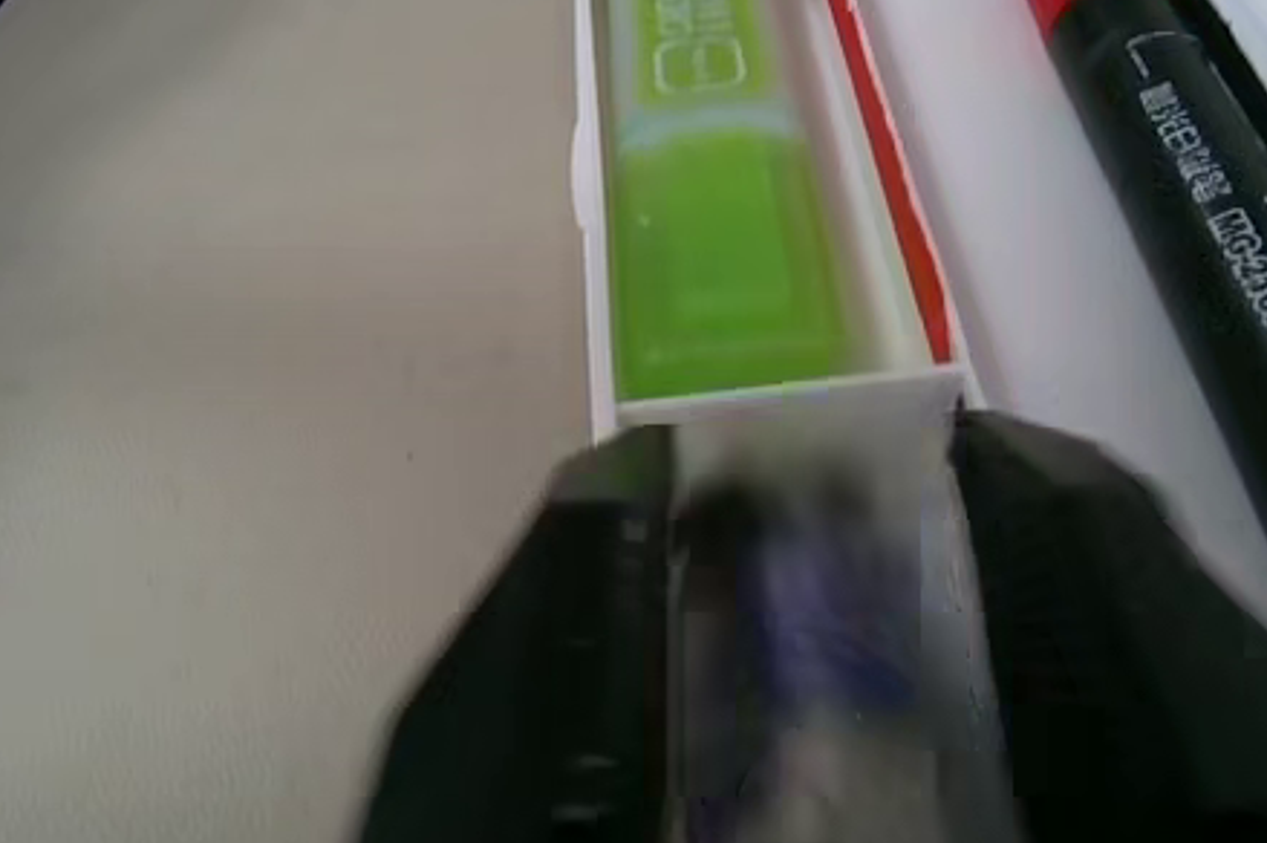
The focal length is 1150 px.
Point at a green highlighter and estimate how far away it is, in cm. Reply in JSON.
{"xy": [725, 293], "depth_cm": 11.9}
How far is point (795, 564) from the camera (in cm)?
9.9
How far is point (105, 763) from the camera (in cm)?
11.3
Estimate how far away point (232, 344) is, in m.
0.14
